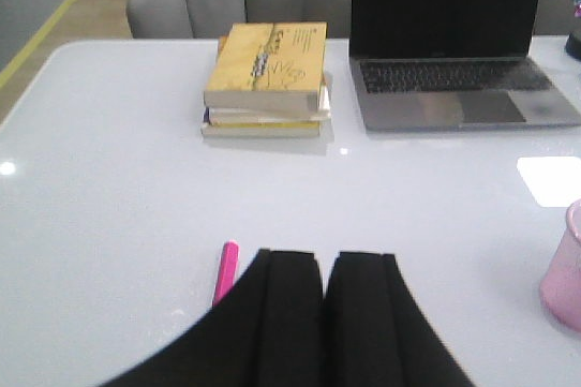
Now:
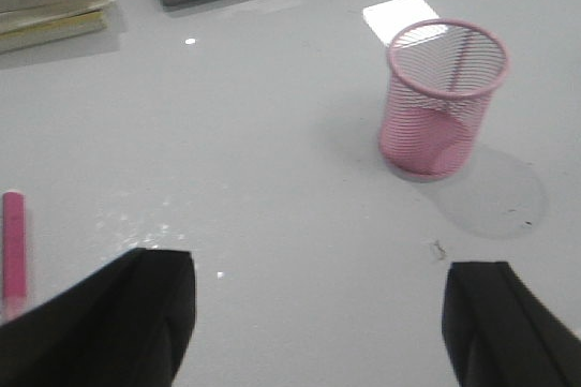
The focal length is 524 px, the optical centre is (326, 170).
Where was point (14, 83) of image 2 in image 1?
[243, 163]
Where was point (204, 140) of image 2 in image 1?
[380, 246]
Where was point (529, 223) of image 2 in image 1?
out of view
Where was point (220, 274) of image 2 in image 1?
hidden
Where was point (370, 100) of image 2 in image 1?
[534, 249]
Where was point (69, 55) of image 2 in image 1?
[286, 151]
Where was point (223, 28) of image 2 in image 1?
[411, 157]
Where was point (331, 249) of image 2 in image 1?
[480, 374]
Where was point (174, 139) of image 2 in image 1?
[356, 238]
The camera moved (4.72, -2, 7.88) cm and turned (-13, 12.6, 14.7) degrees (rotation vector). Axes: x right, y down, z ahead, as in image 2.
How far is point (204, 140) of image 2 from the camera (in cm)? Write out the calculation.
Same point in image 1: (380, 246)
Lens distortion: small
With the camera's turn undone = (380, 246) rotated by (13, -12.6, -14.7) degrees = (267, 126)
Parallax in x = 267 - 204 = 63 px
Pixels from centre = 267 - 326 = -59 px
Depth = (focal length * move right - pixels from centre * move ahead) / parallax = (524 * 4.72 - (-59) * 7.88) / 63 = (2473.28 - (-464.92)) / 63 = 2938.2 / 63 = 46.6 cm
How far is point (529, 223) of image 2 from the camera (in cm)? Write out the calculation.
Same point in image 1: out of view, so can't triangulate
Depth: about 41.1 cm
